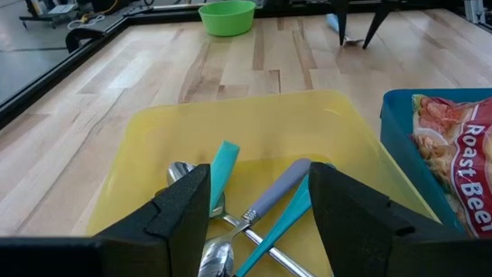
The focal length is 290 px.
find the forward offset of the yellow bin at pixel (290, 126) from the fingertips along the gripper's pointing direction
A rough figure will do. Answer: 6 in forward.
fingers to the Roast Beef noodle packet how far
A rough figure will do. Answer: About 6 in from the Roast Beef noodle packet.
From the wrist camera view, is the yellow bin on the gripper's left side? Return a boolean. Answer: False
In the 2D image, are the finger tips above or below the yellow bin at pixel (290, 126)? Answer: In the 2D image, the finger tips are below the yellow bin at pixel (290, 126).
